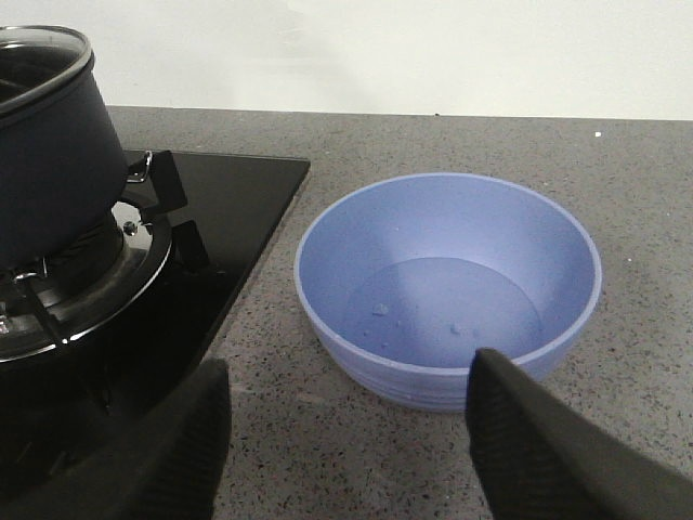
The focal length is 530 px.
claw alignment to the pot at 63,165: 0.16 meters to the left; 0.01 meters up
the bowl at 425,270 from gripper fingertips: 0.22 meters
the pot at 63,165 axial distance ahead of gripper: 0.20 meters
